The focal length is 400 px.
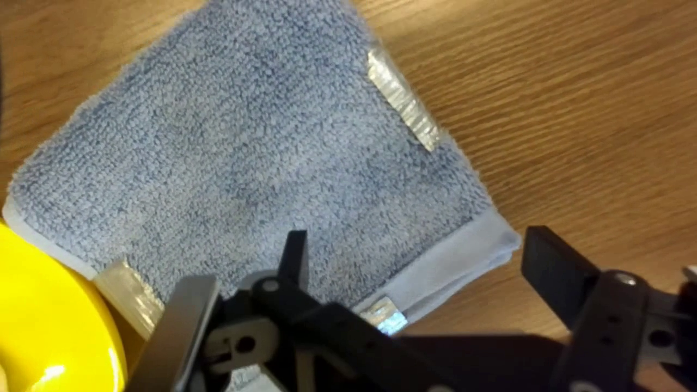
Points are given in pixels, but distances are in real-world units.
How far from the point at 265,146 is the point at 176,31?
6.5 cm

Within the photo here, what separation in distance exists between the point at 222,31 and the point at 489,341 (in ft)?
0.55

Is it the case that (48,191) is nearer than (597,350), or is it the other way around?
(597,350)

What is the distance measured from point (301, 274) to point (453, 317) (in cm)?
12.0

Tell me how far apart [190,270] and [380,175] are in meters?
0.11

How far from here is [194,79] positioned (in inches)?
7.33

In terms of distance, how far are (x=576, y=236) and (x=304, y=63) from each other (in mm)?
162

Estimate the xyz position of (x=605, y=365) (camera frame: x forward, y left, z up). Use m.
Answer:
(0.075, -0.048, -0.032)

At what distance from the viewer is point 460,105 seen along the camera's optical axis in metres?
0.19

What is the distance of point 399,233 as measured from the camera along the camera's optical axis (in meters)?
0.20

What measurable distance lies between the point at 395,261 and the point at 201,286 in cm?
11.2

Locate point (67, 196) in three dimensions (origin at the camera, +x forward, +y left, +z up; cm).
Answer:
(19.1, 13.4, 0.1)

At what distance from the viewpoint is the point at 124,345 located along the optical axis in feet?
0.70

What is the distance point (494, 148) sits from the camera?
0.20 m

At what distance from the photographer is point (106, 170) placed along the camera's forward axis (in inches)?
7.57

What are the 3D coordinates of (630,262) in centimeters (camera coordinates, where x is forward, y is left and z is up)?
(21.0, -14.8, -3.4)

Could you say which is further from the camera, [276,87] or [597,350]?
[276,87]

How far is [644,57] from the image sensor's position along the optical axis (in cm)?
18.8

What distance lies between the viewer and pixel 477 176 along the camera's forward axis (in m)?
0.20

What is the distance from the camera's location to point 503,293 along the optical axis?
8.42 inches
